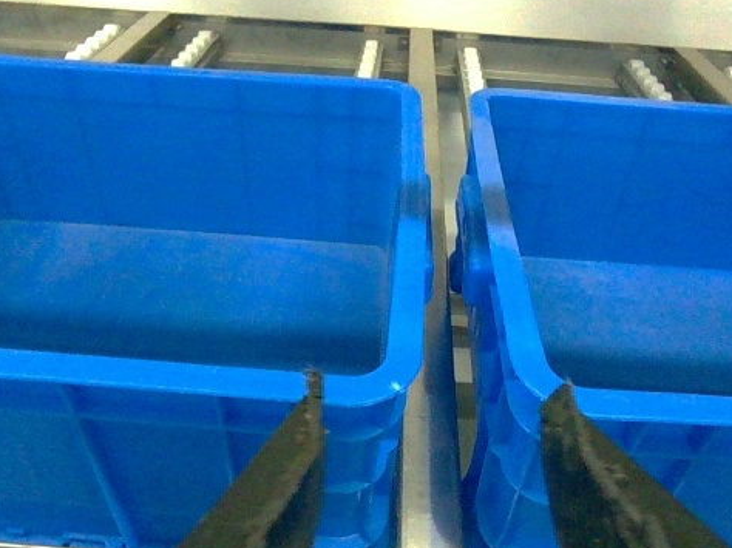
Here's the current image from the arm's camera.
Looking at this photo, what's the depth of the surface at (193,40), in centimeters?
Estimated at 105.7 cm.
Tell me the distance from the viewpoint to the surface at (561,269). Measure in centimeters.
56.7 cm, roughly.
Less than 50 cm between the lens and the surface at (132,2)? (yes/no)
No
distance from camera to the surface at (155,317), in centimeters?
The depth is 51.1 cm.
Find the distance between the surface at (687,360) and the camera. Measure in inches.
The depth is 19.3 in.
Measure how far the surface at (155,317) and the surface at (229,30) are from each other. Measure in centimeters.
My estimate is 77.4 cm.
